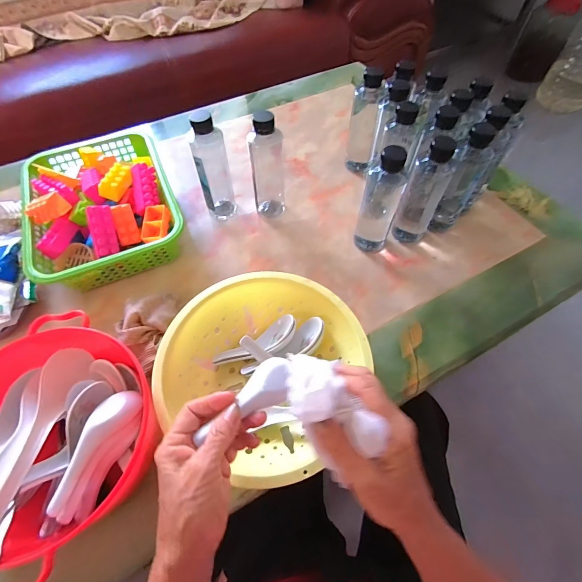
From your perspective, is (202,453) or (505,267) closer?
(202,453)

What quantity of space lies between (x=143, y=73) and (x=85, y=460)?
3.806 ft

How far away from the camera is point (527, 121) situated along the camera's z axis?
1674 mm

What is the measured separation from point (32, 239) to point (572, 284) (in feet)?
2.709

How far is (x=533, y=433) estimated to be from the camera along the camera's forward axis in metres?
1.516

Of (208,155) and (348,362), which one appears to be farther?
(208,155)

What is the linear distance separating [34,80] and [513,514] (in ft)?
8.057

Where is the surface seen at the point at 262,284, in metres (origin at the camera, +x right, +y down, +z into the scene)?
(-0.040, -0.010, 0.456)

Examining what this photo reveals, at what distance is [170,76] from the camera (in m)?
1.051

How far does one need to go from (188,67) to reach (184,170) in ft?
2.266

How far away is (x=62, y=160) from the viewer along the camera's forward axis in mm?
587

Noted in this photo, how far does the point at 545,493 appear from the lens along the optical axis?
138.1 cm

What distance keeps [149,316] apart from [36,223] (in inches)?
9.62

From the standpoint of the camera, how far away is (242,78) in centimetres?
107.8

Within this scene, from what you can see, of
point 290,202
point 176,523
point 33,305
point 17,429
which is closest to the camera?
point 176,523

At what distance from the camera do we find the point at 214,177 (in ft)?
1.735

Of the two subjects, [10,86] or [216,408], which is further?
[10,86]

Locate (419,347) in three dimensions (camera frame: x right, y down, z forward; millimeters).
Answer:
(182, 80, 459)

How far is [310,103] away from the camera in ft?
2.556

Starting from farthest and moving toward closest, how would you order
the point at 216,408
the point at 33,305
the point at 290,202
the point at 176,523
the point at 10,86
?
1. the point at 10,86
2. the point at 290,202
3. the point at 33,305
4. the point at 216,408
5. the point at 176,523

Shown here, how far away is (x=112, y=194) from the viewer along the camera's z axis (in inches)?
20.05

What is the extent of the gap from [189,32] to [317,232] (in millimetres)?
1015

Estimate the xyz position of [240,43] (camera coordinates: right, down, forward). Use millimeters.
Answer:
(-172, -852, 1116)
